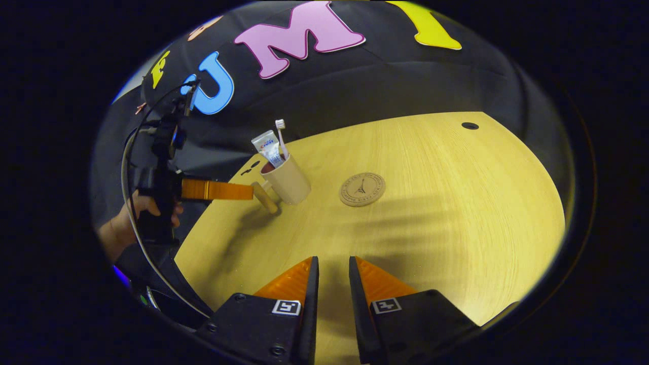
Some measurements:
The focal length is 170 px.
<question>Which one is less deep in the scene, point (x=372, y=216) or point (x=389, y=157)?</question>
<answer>point (x=372, y=216)</answer>
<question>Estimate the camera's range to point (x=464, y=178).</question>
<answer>approximately 8.2 inches</answer>
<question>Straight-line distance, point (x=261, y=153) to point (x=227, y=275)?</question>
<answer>approximately 12.4 inches</answer>
